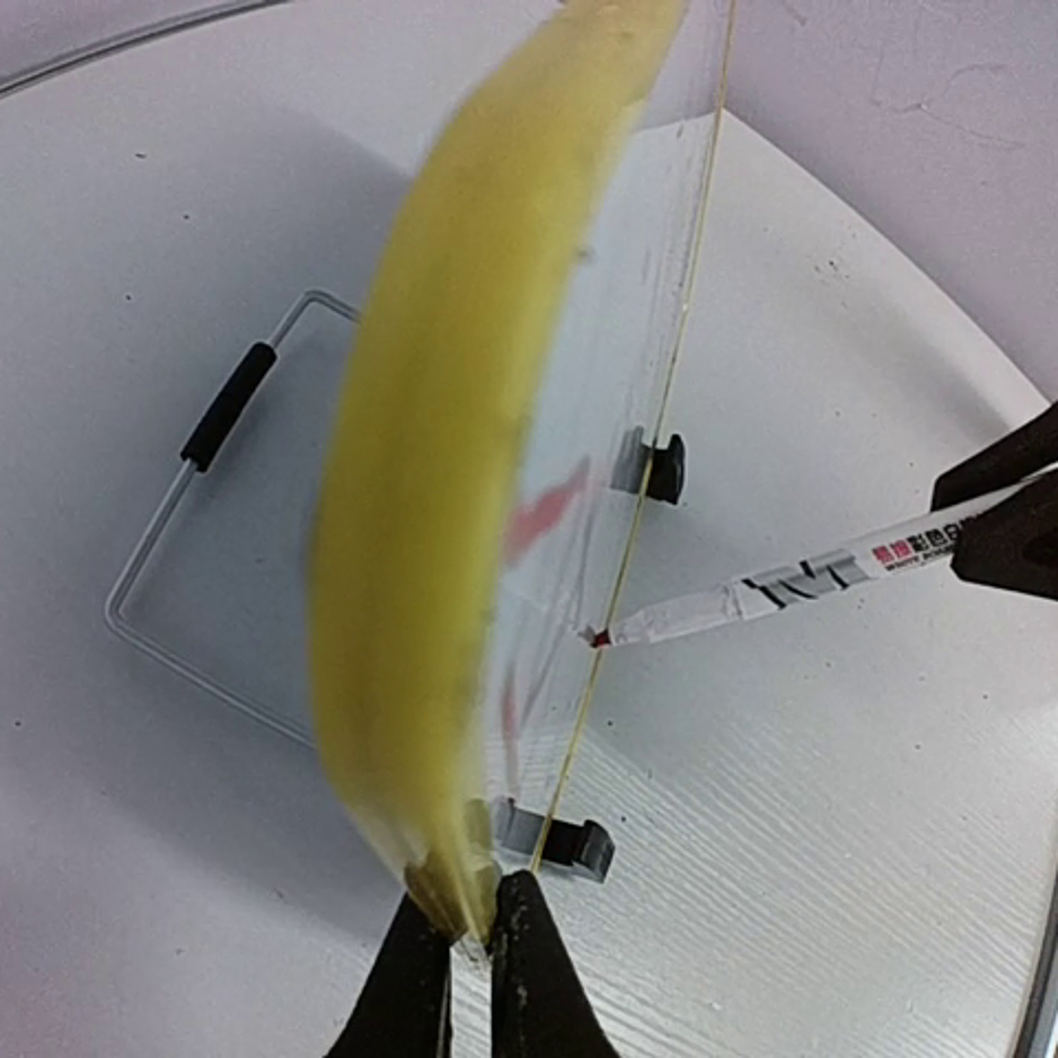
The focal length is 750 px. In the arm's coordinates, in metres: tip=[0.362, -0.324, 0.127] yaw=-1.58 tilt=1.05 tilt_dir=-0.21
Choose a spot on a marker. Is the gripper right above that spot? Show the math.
Marker: pixel (785, 589)
Spot straight below the gripper: (340, 917)
Gap right in the picture ~ 0.071 m
Gap up in the picture ~ 0.061 m
Picture right, in the arm's axes = (cos(yaw), sin(yaw)) = (cos(-1.58), sin(-1.58)) = (-0.009, -1.000)
Picture up, in the arm's axes = (-sin(yaw), cos(yaw)) = (1.000, -0.009)
Move = gap right * picture right + gap up * picture up = 0.071 * (-0.009, -1.000) + 0.061 * (1.000, -0.009) = (0.060, -0.072) m
Target = tip + move = (0.362, -0.324) + (0.060, -0.072) = (0.422, -0.396) m
Length of the move = sqrt(0.060**2 + (-0.072)**2) = 0.094 m
Lined up (within 0.02 m)? 0.094 >= 0.02, so no
